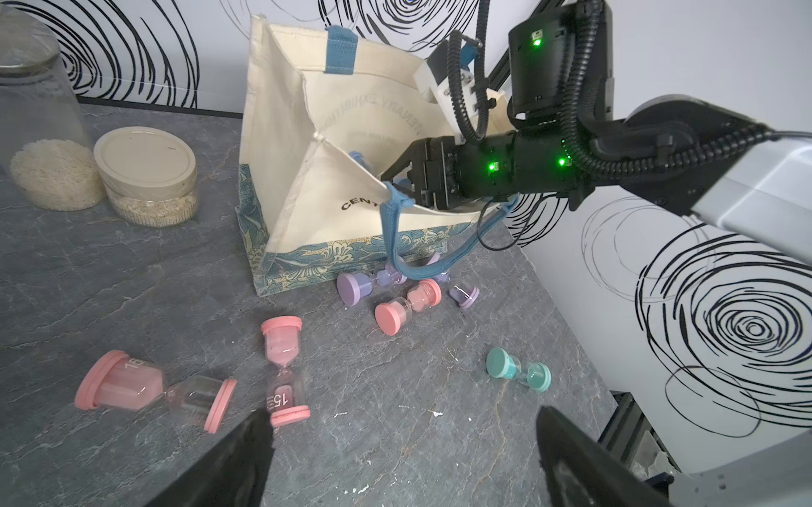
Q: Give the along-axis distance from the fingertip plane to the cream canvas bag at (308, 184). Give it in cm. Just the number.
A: 17.2
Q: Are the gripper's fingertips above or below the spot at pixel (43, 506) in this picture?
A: above
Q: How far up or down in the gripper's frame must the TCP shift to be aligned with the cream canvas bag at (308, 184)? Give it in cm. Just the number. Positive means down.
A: -3.2
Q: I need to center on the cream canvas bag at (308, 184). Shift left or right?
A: left
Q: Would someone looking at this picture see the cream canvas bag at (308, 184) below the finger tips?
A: no
